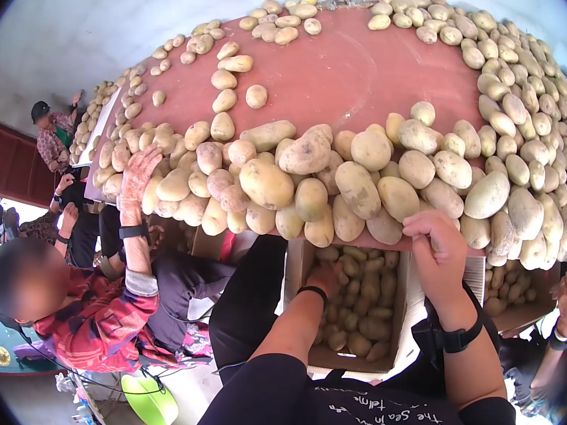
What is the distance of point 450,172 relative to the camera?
0.26 metres

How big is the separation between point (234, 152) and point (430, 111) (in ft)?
1.21

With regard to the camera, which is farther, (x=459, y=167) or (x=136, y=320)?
(x=136, y=320)

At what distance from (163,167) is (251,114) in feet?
0.84

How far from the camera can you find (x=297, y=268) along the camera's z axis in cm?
57.5

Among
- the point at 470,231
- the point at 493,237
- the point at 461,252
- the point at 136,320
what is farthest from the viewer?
the point at 136,320

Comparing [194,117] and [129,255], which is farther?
[194,117]

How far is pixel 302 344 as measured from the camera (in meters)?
0.30

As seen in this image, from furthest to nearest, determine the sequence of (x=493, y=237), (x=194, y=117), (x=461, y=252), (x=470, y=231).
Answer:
(x=194, y=117) → (x=470, y=231) → (x=493, y=237) → (x=461, y=252)

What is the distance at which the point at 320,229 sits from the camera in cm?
36.3

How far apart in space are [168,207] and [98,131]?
0.91m

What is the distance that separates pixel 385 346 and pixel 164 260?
0.62 meters

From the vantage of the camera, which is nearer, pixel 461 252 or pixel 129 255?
pixel 461 252

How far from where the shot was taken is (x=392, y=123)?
340mm

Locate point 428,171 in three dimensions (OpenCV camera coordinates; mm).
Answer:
(211, -60, 275)

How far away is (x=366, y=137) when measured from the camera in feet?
1.01

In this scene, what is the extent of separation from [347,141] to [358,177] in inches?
3.71

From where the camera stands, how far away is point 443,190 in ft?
0.90

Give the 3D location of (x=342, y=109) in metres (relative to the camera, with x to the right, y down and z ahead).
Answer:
(0.123, -0.217, 0.428)

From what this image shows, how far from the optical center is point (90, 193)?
2.498 ft

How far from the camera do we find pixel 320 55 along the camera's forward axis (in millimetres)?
465

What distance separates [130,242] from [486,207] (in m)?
0.67

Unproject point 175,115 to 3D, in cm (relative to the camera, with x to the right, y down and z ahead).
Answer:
(-34.0, -30.1, 60.1)
